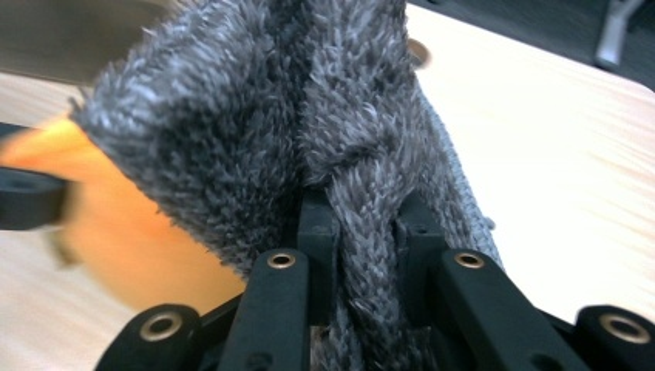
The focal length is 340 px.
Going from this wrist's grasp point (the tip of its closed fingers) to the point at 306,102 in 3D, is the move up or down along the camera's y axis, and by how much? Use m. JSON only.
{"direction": "up", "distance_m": 0.028}

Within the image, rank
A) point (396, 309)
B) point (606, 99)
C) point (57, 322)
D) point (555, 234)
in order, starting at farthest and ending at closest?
1. point (606, 99)
2. point (555, 234)
3. point (57, 322)
4. point (396, 309)

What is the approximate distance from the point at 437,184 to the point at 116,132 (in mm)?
89

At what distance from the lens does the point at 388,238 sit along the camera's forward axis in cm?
8.3

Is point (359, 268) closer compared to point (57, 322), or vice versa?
point (359, 268)

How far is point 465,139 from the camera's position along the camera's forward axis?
28.4 centimetres

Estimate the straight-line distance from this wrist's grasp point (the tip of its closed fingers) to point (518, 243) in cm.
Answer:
18.4

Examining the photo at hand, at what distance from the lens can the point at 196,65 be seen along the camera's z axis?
0.070m

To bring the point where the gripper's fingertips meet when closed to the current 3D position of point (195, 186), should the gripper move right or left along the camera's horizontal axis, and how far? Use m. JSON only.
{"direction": "left", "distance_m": 0.038}

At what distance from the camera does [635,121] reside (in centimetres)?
31.1

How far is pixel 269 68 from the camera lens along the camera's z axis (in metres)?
0.082

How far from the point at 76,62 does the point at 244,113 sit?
0.299 meters

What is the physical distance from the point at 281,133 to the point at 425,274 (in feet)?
0.163

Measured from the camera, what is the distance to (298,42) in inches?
3.39

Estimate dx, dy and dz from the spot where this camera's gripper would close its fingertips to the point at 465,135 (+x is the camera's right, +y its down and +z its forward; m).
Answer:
(0.110, -0.049, 0.174)

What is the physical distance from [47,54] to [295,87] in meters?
0.320

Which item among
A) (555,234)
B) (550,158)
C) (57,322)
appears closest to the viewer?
(57,322)

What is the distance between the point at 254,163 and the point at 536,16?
1900 mm

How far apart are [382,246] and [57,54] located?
34.6 cm

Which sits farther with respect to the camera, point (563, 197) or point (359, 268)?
point (563, 197)

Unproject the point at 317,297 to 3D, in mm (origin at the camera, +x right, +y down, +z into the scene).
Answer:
(-2, 26, 77)

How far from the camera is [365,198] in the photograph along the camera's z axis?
8.4 centimetres

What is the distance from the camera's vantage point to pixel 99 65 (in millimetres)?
283

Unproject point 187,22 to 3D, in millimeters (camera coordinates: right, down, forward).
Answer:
(-31, -37, 75)

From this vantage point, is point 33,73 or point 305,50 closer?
point 305,50

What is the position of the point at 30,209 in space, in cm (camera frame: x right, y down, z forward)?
(-8.6, 0.7, 9.7)

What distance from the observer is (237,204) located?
0.271ft
